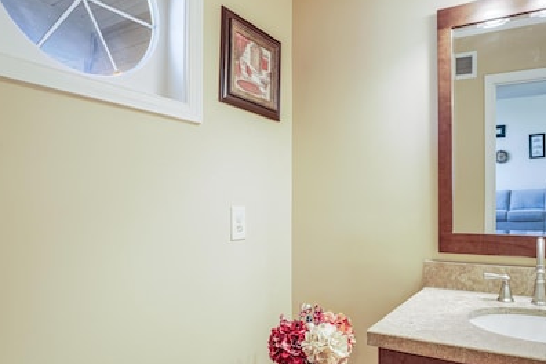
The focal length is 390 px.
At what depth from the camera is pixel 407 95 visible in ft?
5.04

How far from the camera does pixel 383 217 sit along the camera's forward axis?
1.57 metres

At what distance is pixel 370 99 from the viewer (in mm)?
1632

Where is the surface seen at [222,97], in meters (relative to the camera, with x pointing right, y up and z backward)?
(-0.17, 0.31, -1.48)

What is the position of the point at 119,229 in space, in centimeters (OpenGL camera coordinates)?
(-42, -14, -115)

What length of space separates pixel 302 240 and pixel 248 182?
41 centimetres

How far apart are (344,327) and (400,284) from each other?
345 millimetres

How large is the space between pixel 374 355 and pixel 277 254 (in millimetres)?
607

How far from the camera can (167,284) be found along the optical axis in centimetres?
127

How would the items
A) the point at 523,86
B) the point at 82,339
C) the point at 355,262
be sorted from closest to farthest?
the point at 82,339 → the point at 523,86 → the point at 355,262

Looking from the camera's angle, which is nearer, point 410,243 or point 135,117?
point 135,117

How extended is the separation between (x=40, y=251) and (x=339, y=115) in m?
1.20

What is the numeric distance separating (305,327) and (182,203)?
23.5 inches

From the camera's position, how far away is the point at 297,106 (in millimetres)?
1853

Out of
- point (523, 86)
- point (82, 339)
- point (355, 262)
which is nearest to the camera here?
point (82, 339)

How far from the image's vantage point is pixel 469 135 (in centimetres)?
141

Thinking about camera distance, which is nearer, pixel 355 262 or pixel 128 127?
pixel 128 127

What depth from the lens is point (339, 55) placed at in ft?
5.68

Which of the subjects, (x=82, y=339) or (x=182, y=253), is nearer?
(x=82, y=339)

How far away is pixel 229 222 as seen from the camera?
1.50 m

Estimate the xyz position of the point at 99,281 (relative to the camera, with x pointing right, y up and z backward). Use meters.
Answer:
(-0.45, -0.27, -1.10)

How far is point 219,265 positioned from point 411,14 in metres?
1.25

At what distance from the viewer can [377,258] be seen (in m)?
1.58
